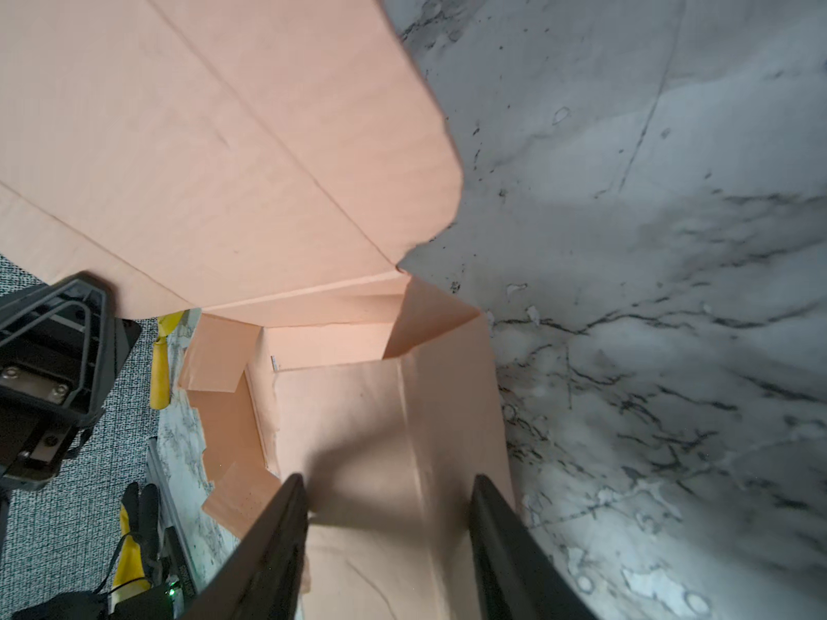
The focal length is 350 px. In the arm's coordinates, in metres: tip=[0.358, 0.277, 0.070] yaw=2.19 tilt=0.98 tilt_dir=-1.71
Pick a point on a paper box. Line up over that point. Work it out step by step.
Paper box: pixel (212, 151)
Spot straight below the gripper: (392, 498)
Offset right in the picture ≈ -0.001 m
Offset up in the picture ≈ 0.076 m
Picture right, in the arm's axes = (cos(yaw), sin(yaw)) = (cos(2.19), sin(2.19)) = (-0.580, 0.814)
Picture up, in the arm's axes = (-sin(yaw), cos(yaw)) = (-0.814, -0.580)
Move = offset right × picture right + offset up × picture up = -0.001 × (-0.580, 0.814) + 0.076 × (-0.814, -0.580) = (-0.061, -0.045) m
Target = tip + move = (0.358, 0.277) + (-0.061, -0.045) = (0.297, 0.232) m
Length of the move = √((-0.061)² + (-0.045)²) = 0.076 m
Already lined up (within 0.02 m)? 0.076 ≥ 0.02, so no
